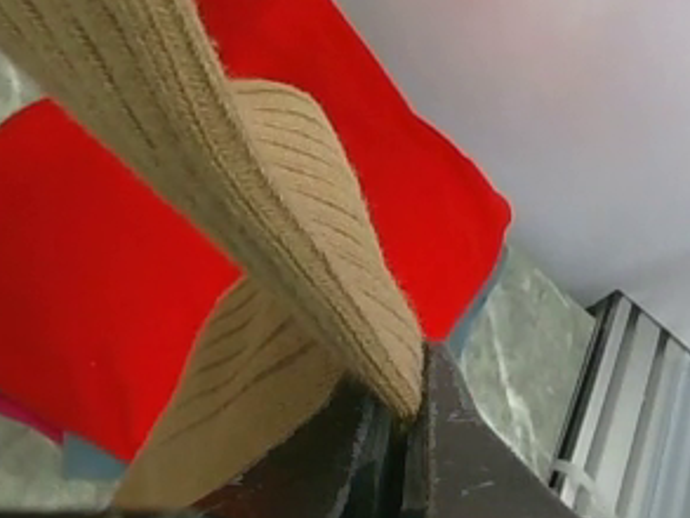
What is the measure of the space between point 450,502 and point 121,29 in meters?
0.049

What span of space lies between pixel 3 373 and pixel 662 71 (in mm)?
387

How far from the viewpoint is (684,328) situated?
25.44 inches

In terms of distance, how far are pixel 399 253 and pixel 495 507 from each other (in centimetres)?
39.7

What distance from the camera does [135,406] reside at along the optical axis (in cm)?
36.7

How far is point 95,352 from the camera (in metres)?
0.368

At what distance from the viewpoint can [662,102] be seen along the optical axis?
1.765 ft

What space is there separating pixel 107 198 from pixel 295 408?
0.298 metres

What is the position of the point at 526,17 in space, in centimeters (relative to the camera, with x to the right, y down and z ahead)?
(10.8, -14.4, 53.8)

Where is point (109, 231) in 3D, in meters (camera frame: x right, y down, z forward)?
(-0.097, -0.011, 0.396)

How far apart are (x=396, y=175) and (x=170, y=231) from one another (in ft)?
0.477

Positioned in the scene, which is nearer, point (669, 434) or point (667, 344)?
point (669, 434)

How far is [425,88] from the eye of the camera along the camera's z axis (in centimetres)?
59.5

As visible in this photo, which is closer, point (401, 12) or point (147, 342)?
point (147, 342)

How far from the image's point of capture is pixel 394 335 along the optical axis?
12.0cm

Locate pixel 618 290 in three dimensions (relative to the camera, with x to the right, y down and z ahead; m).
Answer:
(0.197, 0.023, 0.647)

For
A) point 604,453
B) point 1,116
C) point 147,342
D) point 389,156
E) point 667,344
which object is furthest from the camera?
point 667,344

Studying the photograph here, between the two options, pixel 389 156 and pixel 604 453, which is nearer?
pixel 389 156

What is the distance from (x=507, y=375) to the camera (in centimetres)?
55.0

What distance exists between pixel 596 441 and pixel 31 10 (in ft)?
1.750

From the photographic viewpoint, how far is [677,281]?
620mm

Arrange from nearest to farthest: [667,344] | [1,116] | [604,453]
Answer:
[1,116] < [604,453] < [667,344]

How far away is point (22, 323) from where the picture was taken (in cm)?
36.1
